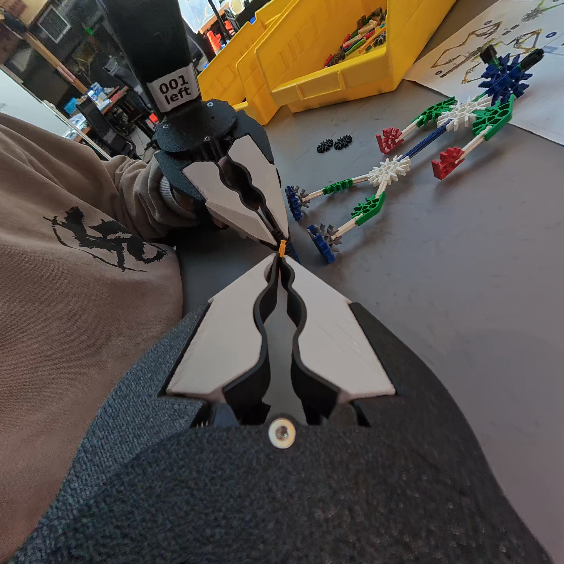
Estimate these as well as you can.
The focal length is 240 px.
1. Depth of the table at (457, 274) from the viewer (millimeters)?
roughly 162 mm
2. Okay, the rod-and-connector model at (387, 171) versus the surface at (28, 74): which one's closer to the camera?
the rod-and-connector model at (387, 171)
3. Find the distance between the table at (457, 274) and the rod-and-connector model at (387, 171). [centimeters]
roughly 11.7 cm
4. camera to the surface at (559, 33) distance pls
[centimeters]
roughly 21.6 cm
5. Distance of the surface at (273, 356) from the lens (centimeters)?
roughly 20.2 cm
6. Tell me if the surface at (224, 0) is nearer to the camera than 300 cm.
yep
